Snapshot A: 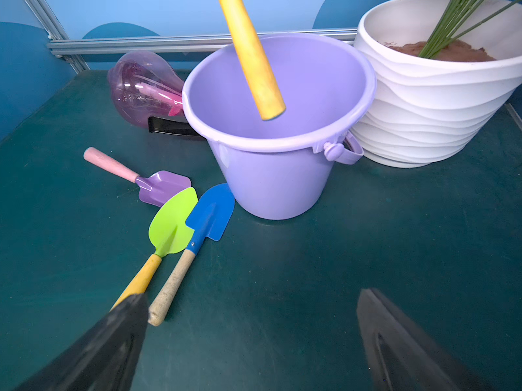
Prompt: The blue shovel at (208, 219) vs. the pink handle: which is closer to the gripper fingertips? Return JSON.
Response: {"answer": "blue shovel"}

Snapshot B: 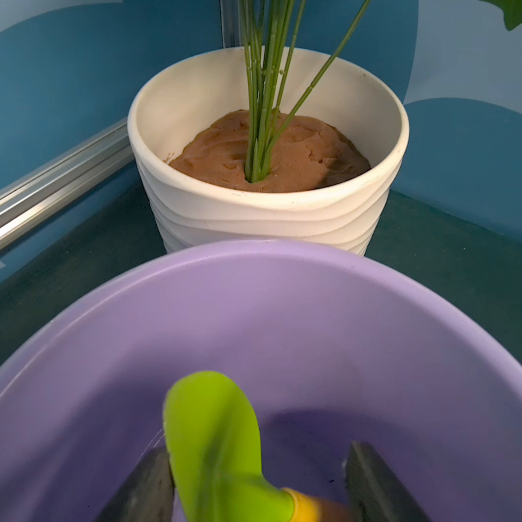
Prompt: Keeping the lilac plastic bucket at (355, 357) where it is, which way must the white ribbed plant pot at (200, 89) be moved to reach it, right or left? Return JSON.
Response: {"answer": "right"}

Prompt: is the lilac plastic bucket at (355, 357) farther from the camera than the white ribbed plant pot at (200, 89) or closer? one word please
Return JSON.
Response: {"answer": "closer"}

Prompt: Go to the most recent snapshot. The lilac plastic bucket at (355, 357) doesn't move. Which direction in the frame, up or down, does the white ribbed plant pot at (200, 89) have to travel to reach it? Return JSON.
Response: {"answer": "down"}

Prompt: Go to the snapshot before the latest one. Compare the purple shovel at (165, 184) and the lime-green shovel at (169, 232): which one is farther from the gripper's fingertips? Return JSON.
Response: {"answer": "purple shovel"}

